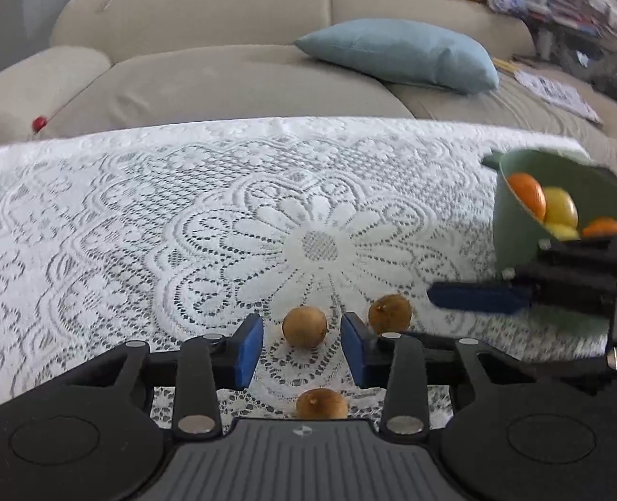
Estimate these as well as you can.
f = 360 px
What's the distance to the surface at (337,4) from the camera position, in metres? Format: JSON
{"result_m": 1.009}
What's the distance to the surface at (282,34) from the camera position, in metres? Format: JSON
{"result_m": 1.005}
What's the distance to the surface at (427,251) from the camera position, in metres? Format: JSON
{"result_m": 0.286}
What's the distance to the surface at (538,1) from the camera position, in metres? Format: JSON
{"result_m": 1.182}
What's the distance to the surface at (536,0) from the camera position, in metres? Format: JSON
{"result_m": 1.183}
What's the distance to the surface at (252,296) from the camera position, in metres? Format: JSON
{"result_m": 0.240}
